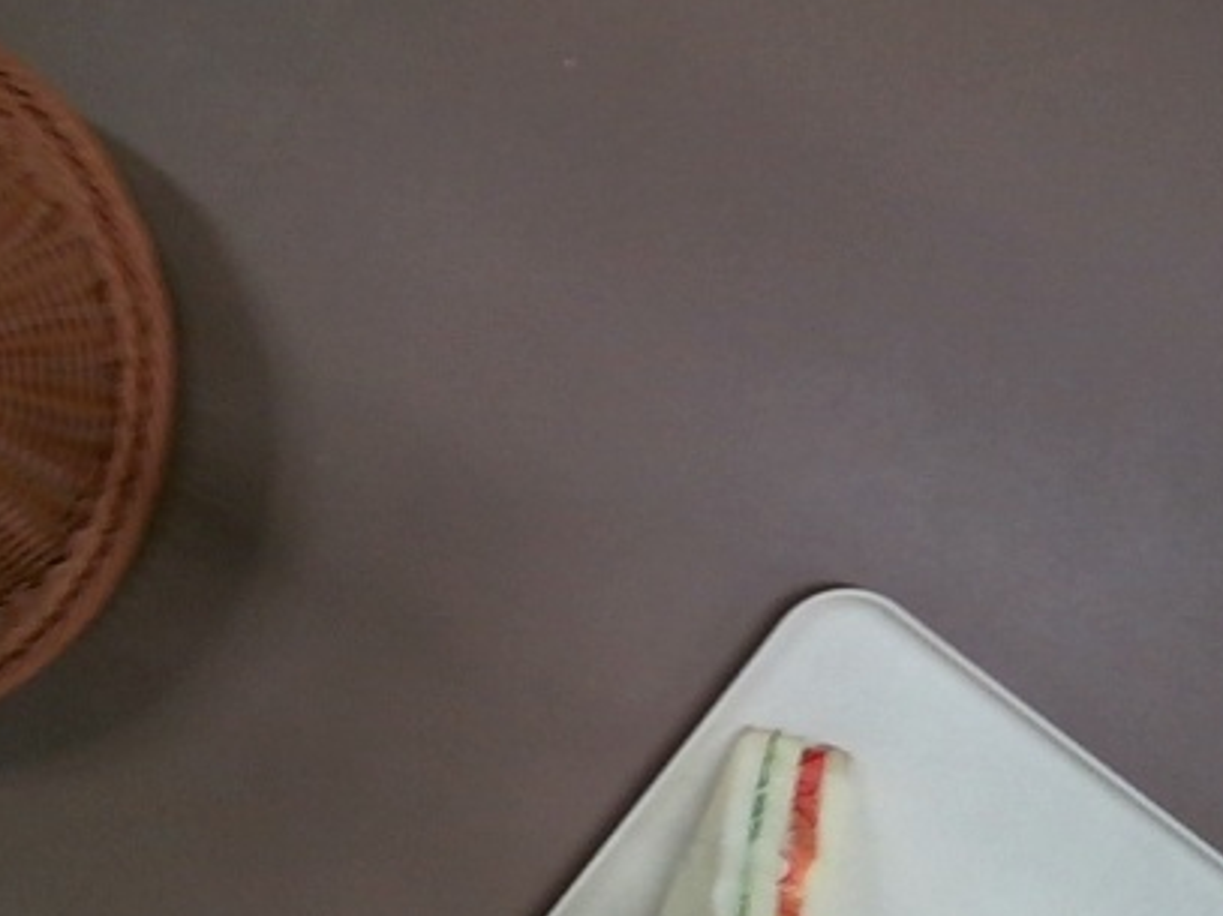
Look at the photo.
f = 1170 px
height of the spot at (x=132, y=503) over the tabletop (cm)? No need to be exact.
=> It's 5 centimetres up.
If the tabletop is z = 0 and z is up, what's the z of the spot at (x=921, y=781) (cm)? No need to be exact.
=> It's 0 centimetres up.
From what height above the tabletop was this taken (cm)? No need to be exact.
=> It's 49 centimetres up.
